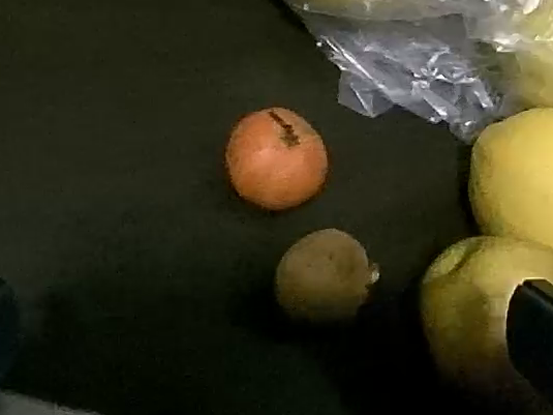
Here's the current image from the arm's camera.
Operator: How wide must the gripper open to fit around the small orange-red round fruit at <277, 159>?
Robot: Just about 30 mm.
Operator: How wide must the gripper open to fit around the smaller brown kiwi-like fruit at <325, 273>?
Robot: Just about 26 mm.
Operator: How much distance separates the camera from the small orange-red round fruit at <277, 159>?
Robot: Depth: 216 mm.
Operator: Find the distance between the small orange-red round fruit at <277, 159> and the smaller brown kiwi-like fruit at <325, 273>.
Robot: I'd say 35 mm.
